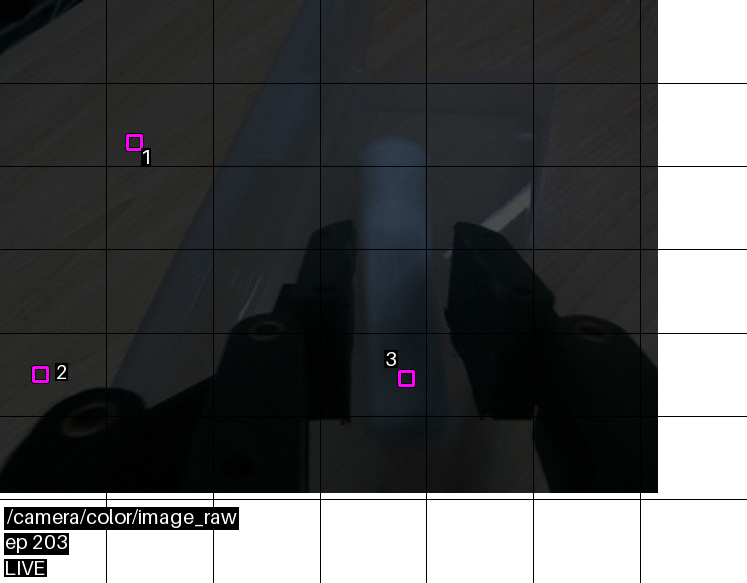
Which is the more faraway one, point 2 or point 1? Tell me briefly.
Point 1, by depth.

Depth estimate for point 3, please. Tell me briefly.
Roughly 9.2 cm.

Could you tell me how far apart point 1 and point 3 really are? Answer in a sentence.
It's about 19.0 cm.

